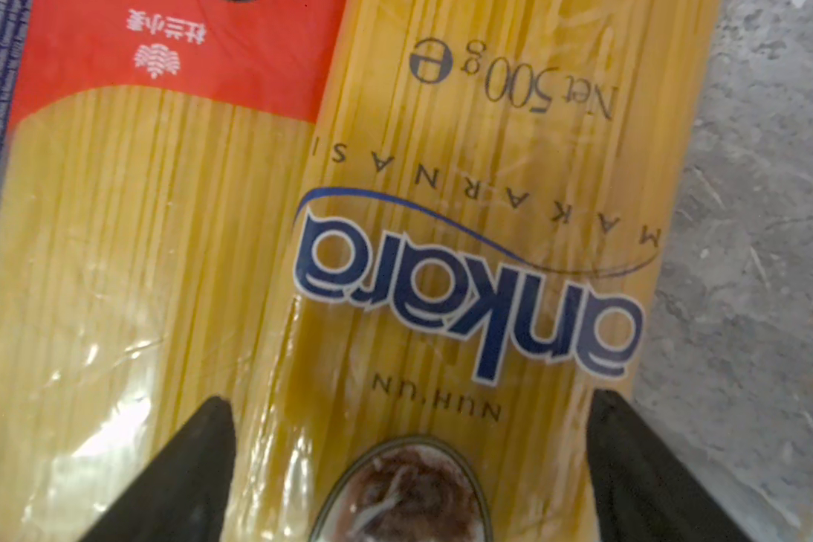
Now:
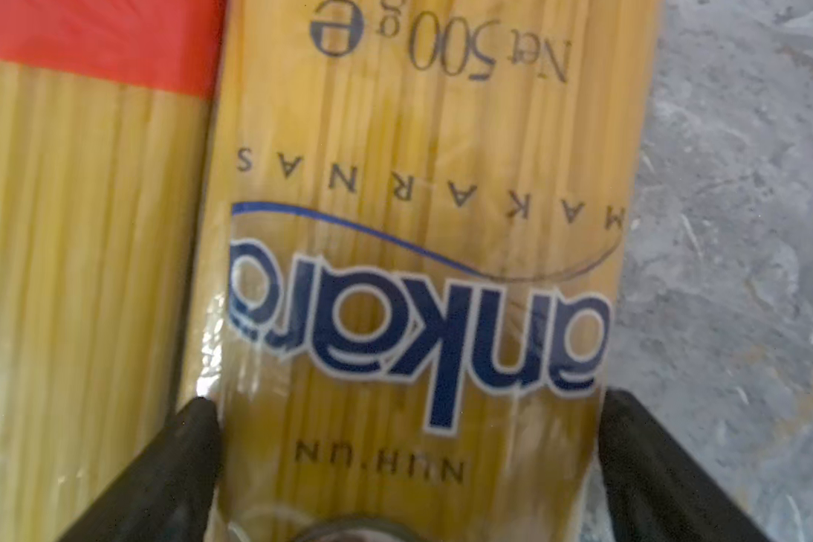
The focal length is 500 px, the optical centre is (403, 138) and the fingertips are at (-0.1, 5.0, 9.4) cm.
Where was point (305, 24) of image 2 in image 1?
[406, 56]
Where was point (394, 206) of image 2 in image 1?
[464, 202]
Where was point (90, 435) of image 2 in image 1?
[241, 377]
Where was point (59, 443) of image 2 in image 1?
[221, 386]
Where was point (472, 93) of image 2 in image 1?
[531, 122]
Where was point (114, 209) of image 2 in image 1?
[271, 210]
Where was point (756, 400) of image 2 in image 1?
out of view
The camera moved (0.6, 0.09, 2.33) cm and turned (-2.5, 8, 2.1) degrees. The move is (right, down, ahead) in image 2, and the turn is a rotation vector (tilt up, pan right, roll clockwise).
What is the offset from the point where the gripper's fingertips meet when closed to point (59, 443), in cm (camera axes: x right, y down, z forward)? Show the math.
Match in image 1: (221, 386)
Lens distortion: small
Without the rotation = (221, 386) rotated by (2.5, -8, -2.1) degrees = (152, 382)
Disparity in x = 152 - 59 = 93 px
Pixels from centre = 152 - 403 = -251 px
Depth = (focal length * move right - pixels from centre * move ahead) / disparity = (500 * 0.6 - (-251) * 2.33) / 93 = (300 - (-584.83)) / 93 = 884.83 / 93 = 9.5 cm
Right of the camera ~ -6.6 cm
Down from the camera ~ 5.5 cm
From the fingertips = (right, down, depth) - fingertips = (-6.6, 5.5, 9.5) - (-0.1, 5.0, 9.4) = (-6.5, 0.5, 0.1) cm
Between the fingers? no
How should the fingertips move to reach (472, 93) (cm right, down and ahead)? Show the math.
Match in image 1: (531, 122)
Lens distortion: small, but non-square pixels can throw off triangulation
Depth ~ 8.3 cm
Right of the camera = (x - centre x) * depth / focal length = (472 - 403) * 8.3 / 500 = 1.1 cm
Down from the camera = (y - centre y) * depth / focal length = (93 - 138) * 8.3 / 500 = -0.7 cm
From the fingertips = (right, down, depth) - fingertips = (1.1, -0.7, 8.3) - (-0.1, 5.0, 9.4) = (1.2, -5.7, -1.1) cm
Between the fingers? no
